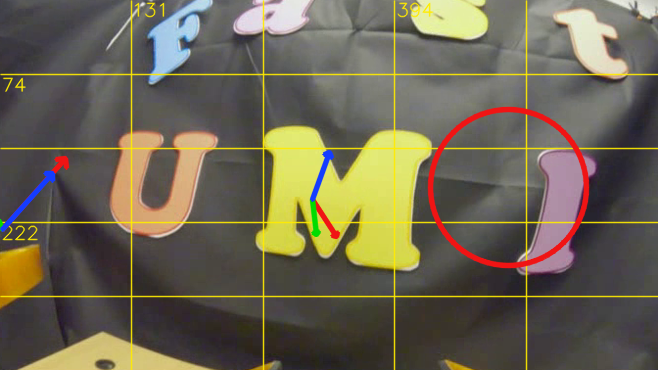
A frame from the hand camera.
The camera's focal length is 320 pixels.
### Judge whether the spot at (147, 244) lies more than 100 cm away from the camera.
no

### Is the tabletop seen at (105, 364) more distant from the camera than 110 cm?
no

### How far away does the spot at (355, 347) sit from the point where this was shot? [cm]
56.9 cm

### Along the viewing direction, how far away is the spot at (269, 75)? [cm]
71.5 cm

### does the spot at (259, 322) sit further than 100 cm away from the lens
no

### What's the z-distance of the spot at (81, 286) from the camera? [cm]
68.6 cm

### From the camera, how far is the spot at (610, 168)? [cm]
51.3 cm

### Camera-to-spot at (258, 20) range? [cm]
77.4 cm

